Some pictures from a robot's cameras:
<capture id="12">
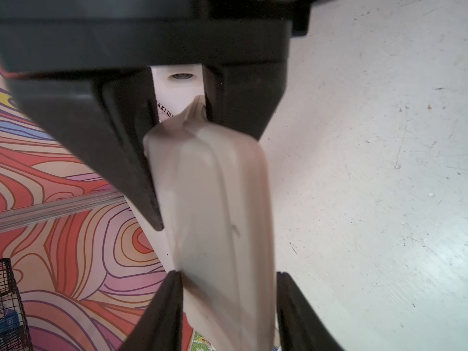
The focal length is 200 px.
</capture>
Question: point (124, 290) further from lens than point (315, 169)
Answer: yep

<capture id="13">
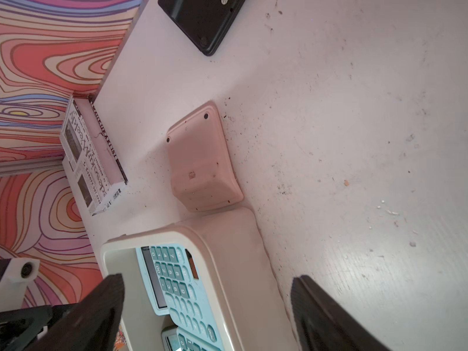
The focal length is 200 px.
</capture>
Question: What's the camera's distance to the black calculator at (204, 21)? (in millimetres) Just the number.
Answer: 270

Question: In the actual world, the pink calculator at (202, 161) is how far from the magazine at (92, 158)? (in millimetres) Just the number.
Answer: 338

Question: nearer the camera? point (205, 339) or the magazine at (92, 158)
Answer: point (205, 339)

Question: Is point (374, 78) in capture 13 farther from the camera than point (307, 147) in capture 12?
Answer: nope

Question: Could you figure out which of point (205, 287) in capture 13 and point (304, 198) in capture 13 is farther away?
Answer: point (304, 198) in capture 13

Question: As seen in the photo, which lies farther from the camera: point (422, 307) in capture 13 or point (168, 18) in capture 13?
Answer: point (168, 18) in capture 13

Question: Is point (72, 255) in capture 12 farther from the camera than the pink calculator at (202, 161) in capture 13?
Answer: yep

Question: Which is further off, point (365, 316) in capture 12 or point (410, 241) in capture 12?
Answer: point (365, 316) in capture 12

